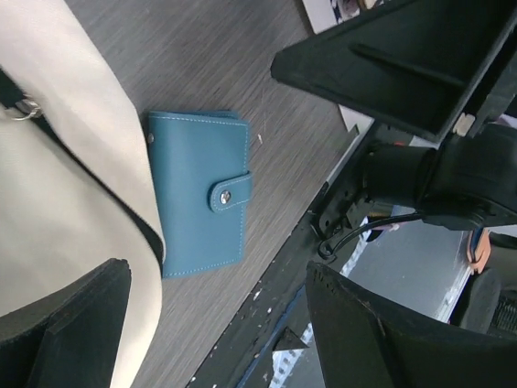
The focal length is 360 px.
Which way should the end effector shift to line up with the blue notebook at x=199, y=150, left or right?
Left
Which way should the end effector shift to line up with the cream fabric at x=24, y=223, left or right?
Left
I need the approach-axis distance from the fingertips to the cream fabric. A rough figure will do. Write numbers in words.
Thirteen millimetres
depth of the blue notebook
A rough figure will do. Write numbers in words.
Two hundred twenty-seven millimetres
